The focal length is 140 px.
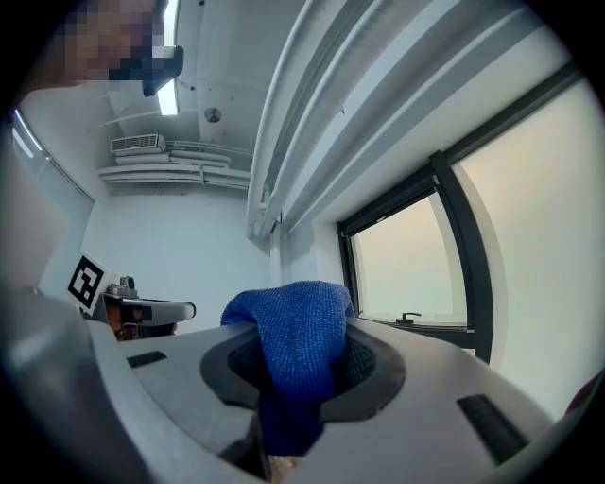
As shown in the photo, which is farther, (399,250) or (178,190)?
(178,190)

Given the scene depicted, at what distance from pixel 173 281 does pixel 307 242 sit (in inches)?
68.74

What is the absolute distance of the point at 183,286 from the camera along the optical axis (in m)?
1.437

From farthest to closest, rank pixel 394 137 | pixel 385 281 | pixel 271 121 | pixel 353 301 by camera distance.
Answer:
pixel 353 301 → pixel 385 281 → pixel 271 121 → pixel 394 137

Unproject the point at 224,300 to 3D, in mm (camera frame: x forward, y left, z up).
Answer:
(1611, 1009, -735)

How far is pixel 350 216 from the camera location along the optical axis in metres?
1.208

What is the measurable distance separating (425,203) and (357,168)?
0.452 m

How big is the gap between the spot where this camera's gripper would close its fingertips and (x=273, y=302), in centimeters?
3.1

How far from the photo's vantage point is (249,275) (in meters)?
1.851

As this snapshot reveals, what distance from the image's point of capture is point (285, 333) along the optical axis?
0.236 feet

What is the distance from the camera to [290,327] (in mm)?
74

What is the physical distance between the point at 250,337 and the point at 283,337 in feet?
0.059

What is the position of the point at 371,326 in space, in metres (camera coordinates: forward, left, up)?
(0.078, -0.042, -0.053)

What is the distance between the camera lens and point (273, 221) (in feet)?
5.090

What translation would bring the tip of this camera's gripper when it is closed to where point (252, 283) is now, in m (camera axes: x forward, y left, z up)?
(1.732, 0.685, -0.500)

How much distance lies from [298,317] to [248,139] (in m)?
2.443

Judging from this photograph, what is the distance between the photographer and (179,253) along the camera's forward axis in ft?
4.995

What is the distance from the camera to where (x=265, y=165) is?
85.3 centimetres

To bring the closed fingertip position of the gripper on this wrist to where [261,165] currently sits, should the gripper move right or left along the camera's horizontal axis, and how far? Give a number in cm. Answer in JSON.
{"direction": "left", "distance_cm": 26.9}

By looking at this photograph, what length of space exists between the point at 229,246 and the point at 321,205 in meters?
1.451

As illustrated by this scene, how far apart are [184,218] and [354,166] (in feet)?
7.179

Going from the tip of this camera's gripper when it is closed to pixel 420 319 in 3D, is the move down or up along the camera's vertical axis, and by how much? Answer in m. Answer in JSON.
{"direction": "down", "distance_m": 0.399}

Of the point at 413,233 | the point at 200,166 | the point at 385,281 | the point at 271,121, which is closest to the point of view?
the point at 271,121

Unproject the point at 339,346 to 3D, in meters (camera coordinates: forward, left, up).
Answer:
(0.073, -0.021, -0.062)

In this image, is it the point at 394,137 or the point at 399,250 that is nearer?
the point at 394,137

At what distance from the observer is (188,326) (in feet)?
4.296

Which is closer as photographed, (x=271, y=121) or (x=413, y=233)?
(x=271, y=121)
